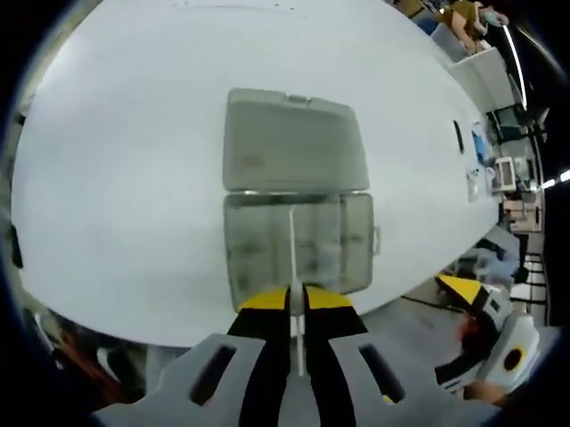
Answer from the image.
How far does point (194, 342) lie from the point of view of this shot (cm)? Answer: about 17.8 cm
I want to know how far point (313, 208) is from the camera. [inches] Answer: about 9.2 in
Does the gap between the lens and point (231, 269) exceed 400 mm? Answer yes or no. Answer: no
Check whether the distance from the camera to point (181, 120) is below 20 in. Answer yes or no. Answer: yes
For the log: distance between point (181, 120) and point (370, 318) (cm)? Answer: about 40.8 cm
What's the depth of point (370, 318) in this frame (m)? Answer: about 0.268 m
